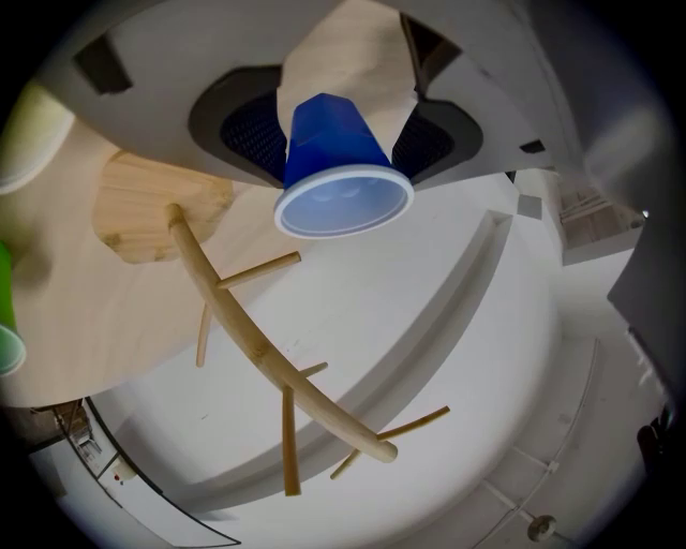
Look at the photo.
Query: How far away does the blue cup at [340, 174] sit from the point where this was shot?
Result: 5.4 cm from the camera.
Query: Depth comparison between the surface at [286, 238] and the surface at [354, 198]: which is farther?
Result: The surface at [286, 238], by depth.
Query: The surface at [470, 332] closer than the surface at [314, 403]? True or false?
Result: False
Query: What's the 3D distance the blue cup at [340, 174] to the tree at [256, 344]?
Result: About 11.6 cm.
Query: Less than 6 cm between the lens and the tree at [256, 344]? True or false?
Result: False
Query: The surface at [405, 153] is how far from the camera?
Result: The camera is 7.1 cm from the surface at [405, 153].
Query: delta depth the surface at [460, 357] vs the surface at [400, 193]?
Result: 50.2 cm farther.
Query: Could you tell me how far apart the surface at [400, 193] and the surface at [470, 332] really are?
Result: My estimate is 83.9 cm.
